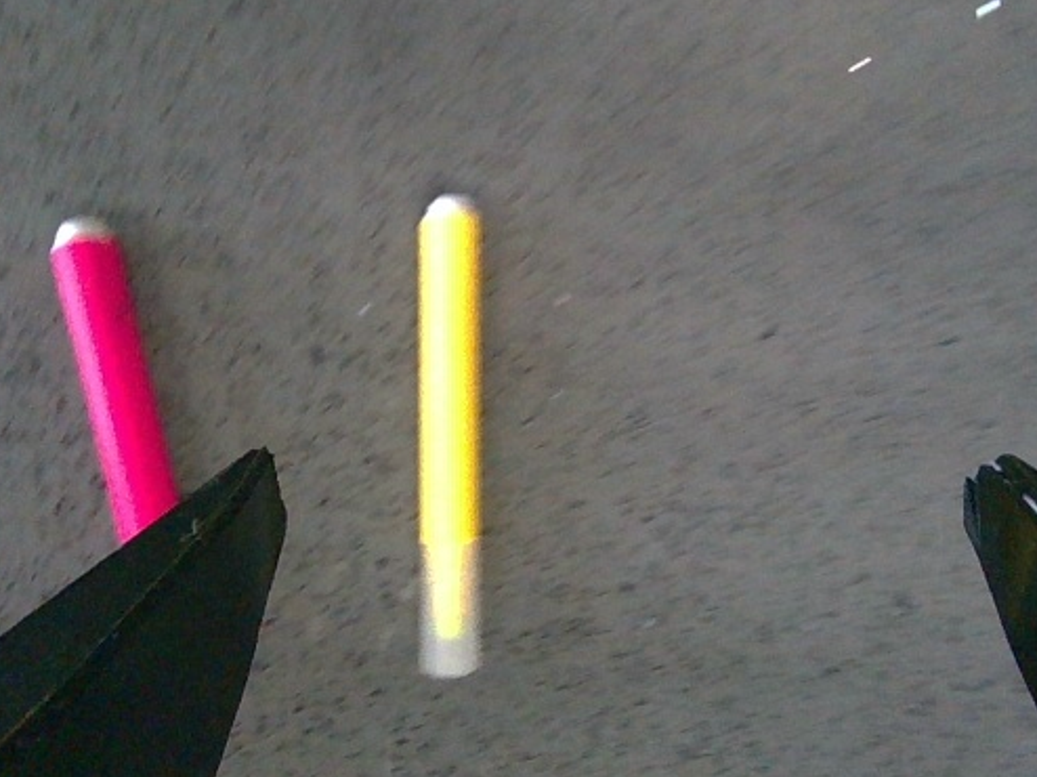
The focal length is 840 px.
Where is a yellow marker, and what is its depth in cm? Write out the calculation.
Position in the image: (448, 234)
Endpoints: (450, 196), (450, 675)
Size in the image = 675 - 196 = 479 px
Real size: about 13.5 cm
Distance = focal length * real size / size in the image = 840 * 13.5 / 479 = 23.7 cm
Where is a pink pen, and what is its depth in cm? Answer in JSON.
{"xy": [85, 259], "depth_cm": 22.0}
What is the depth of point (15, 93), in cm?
23.2
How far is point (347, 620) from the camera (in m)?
0.229
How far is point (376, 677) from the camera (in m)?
0.229
